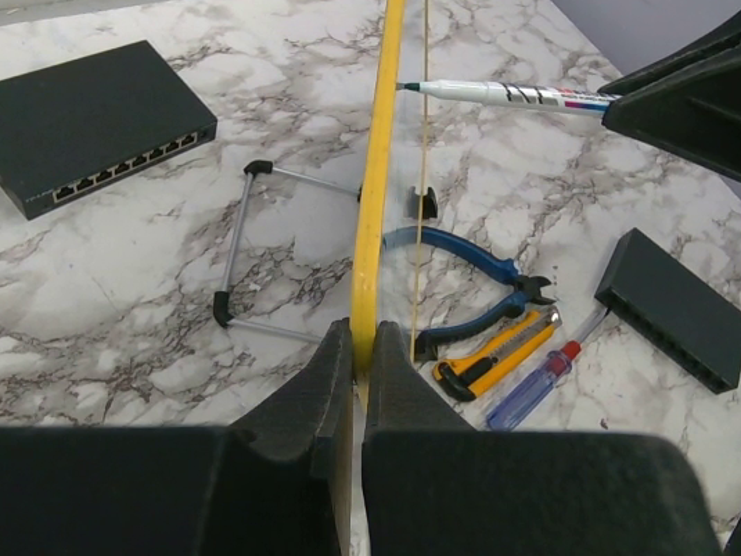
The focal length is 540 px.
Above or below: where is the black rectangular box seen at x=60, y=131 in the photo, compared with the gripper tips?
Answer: above
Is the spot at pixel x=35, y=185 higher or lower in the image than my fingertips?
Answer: higher
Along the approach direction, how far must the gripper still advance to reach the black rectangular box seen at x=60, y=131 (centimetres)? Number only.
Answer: 24.8
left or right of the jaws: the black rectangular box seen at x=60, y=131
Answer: left
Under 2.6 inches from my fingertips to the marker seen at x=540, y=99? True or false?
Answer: false
